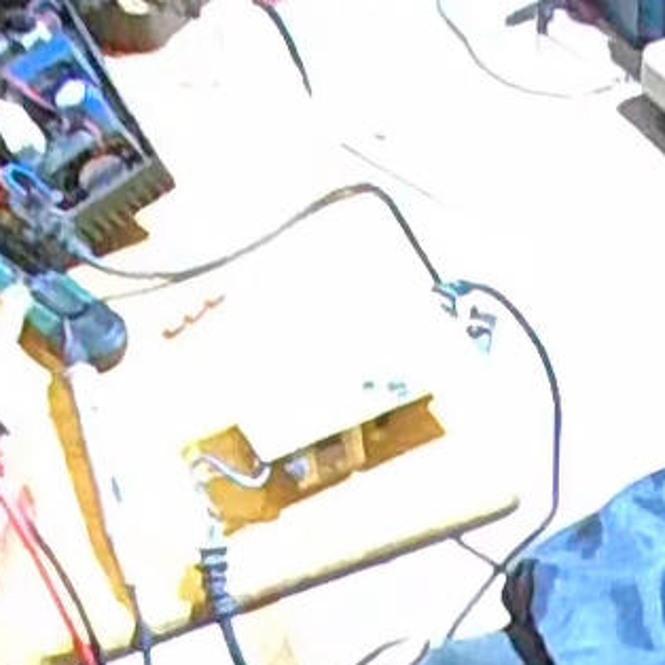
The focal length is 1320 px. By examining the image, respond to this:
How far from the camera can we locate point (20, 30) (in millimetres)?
643

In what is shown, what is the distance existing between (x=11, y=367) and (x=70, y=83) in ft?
0.425

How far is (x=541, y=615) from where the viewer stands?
1.141 ft

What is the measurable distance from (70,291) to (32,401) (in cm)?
5.1

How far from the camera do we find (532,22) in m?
1.662

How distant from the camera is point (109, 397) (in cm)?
54.3

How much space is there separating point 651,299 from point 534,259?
235 mm

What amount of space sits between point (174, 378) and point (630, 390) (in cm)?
97.6

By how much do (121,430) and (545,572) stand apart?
0.225 meters

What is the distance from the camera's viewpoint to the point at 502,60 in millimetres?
1672

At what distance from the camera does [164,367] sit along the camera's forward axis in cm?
57.1

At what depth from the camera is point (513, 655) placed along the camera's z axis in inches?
13.89

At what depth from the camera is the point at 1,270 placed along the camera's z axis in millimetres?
609

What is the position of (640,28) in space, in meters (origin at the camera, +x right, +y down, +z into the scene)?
(0.380, -0.374, 1.617)

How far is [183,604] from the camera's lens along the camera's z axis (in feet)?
1.563

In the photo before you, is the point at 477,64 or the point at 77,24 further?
the point at 477,64

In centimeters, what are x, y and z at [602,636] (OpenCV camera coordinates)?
(7.0, 7.9, 33.7)

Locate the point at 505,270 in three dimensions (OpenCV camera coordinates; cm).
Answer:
(21.8, -7.9, 165.6)

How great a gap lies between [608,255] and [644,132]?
150mm
